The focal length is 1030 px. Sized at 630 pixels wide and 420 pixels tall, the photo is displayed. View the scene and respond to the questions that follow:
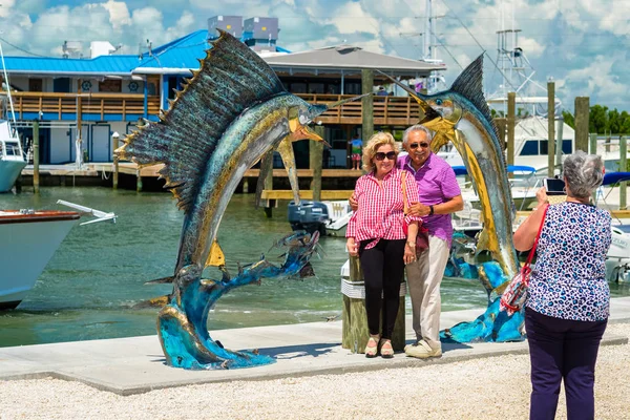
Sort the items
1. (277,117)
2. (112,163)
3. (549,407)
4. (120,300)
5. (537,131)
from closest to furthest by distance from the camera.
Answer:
(549,407), (277,117), (120,300), (537,131), (112,163)

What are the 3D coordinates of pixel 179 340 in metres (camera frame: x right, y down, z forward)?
(-1.01, 0.97, 7.67)

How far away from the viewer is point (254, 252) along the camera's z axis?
2570 centimetres

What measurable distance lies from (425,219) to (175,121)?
6.75ft

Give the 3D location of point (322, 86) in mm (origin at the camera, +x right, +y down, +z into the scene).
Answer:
(373, -5839, 48812)

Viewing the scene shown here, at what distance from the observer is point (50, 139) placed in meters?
60.4

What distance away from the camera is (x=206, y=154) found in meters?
7.79

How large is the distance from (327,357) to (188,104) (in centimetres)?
223

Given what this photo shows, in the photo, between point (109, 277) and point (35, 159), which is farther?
point (35, 159)

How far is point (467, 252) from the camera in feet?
31.8

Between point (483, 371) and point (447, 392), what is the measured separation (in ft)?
2.91

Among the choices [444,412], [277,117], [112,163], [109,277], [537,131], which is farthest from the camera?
[112,163]

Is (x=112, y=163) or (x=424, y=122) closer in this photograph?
(x=424, y=122)

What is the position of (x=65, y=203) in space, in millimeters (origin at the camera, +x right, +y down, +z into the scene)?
(-3376, -92, 13961)

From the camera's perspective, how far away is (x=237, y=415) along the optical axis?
20.5 feet

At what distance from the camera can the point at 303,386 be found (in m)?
7.13

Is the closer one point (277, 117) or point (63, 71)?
point (277, 117)

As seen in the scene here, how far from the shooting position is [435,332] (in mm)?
8039

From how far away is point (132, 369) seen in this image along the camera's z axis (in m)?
7.52

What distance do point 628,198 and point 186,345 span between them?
36393 mm

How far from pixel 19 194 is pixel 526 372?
40796 millimetres

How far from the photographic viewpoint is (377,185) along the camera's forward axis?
7.83 metres

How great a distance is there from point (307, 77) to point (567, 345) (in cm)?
4294
